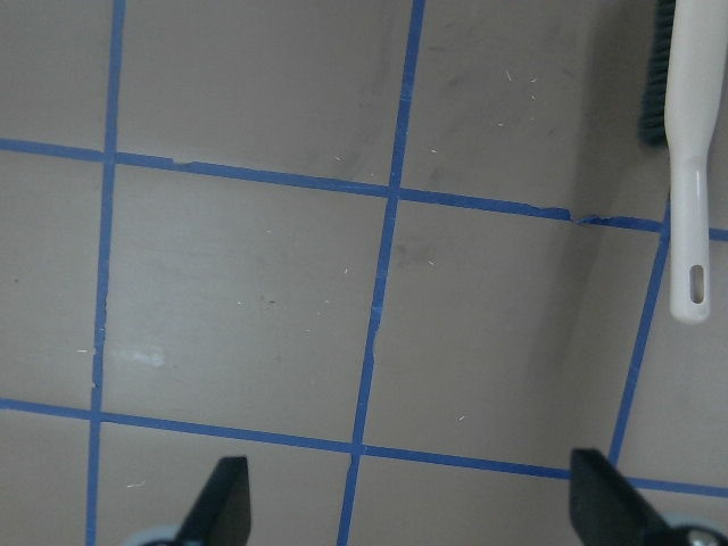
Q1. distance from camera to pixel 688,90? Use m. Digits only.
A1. 0.379

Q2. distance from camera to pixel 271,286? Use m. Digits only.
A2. 0.465

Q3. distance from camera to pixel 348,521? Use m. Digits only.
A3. 0.505

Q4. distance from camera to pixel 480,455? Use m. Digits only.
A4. 0.490

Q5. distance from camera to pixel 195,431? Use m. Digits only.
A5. 0.491

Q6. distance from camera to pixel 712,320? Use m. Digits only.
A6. 0.463

